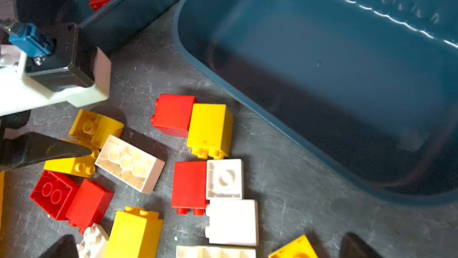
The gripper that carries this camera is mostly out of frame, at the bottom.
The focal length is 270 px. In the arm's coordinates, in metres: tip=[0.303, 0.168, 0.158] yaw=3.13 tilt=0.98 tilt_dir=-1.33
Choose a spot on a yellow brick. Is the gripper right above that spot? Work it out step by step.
Yellow brick: at (137, 226)
Going straight down, the gripper lands at: (257, 245)
Error right in the picture ≈ -0.096 m
Error up in the picture ≈ 0.014 m
Picture right, in the arm's axes = (cos(yaw), sin(yaw)) = (cos(3.13), sin(3.13)) = (-1.000, 0.012)
Picture up, in the arm's axes = (-sin(yaw), cos(yaw)) = (-0.012, -1.000)
Move = error right * picture right + error up * picture up = -0.096 * (-1.000, 0.012) + 0.014 * (-0.012, -1.000) = (0.096, -0.015) m
Target = tip + move = (0.303, 0.168) + (0.096, -0.015) = (0.399, 0.153) m
Distance to move = sqrt(0.096^2 + (-0.015)^2) = 0.097 m
Lined up (within 0.02 m)? 0.097 >= 0.02, so no
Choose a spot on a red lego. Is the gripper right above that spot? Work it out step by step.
Red lego: at (172, 117)
Going straight down, the gripper lands at: (257, 245)
Error right in the picture ≈ -0.067 m
Error up in the picture ≈ 0.101 m
Picture right, in the arm's axes = (cos(yaw), sin(yaw)) = (cos(3.13), sin(3.13)) = (-1.000, 0.012)
Picture up, in the arm's axes = (-sin(yaw), cos(yaw)) = (-0.012, -1.000)
Move = error right * picture right + error up * picture up = -0.067 * (-1.000, 0.012) + 0.101 * (-0.012, -1.000) = (0.066, -0.102) m
Target = tip + move = (0.303, 0.168) + (0.066, -0.102) = (0.369, 0.066) m
Distance to move = sqrt(0.066^2 + (-0.102)^2) = 0.121 m
Lined up (within 0.02 m)? 0.121 >= 0.02, so no
